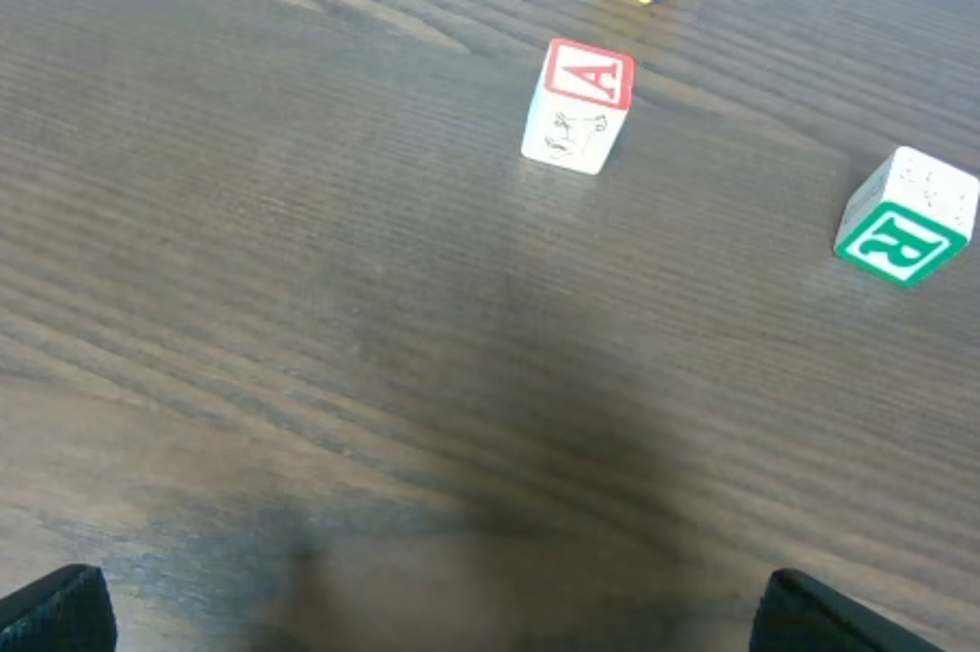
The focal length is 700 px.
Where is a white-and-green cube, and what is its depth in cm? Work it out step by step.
Location: (912, 207)
Endpoints: (884, 275), (937, 160)
Size in pixels = √((937 - 884)² + (275 - 160)²) = 127 px
True size ≈ 4.1 cm
Depth = focal length · true size / size in pixels = 700 · 4.1 / 127 = 22.6 cm
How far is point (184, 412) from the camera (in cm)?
19.2
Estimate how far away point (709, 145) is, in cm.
27.2
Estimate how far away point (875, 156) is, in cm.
28.3
